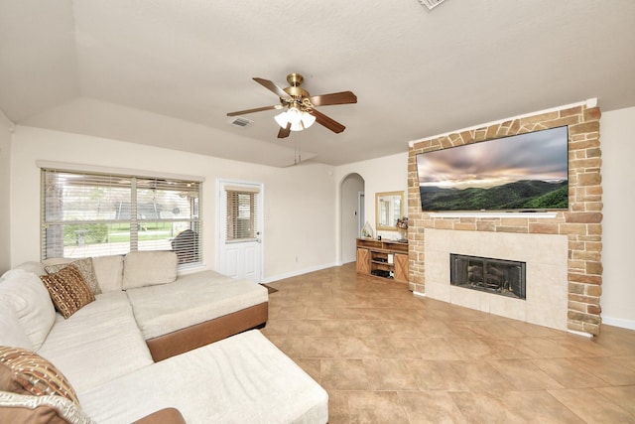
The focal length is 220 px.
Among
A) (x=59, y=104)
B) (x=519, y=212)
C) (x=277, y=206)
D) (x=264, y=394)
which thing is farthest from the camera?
(x=277, y=206)

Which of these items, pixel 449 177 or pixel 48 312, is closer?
pixel 48 312

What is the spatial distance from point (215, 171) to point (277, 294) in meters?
2.38

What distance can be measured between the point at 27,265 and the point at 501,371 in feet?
15.1

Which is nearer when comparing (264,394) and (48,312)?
(264,394)

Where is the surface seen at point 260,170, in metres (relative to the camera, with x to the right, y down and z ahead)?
(-1.13, -0.83, 4.46)

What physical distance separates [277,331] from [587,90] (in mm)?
4216

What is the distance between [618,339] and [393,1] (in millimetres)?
4032

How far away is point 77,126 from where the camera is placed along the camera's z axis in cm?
267

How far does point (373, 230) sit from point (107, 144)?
15.7 ft

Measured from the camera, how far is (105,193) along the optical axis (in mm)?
3039

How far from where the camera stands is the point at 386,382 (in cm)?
185

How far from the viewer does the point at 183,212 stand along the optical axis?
3.67 m

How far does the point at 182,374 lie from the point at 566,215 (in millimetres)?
4079

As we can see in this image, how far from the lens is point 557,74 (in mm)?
2051

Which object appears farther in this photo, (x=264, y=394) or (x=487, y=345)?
(x=487, y=345)

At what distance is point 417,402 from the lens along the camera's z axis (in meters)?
1.66

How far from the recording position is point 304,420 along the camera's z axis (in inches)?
41.8

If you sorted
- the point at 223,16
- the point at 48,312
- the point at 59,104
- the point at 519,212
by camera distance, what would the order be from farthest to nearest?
1. the point at 519,212
2. the point at 59,104
3. the point at 48,312
4. the point at 223,16

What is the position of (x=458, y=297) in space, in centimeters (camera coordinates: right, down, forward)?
(215, 130, 342)

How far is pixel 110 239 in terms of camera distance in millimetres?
3061

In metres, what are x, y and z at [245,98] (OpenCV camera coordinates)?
(-0.76, -1.19, 2.37)

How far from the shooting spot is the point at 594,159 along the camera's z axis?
2.51 m
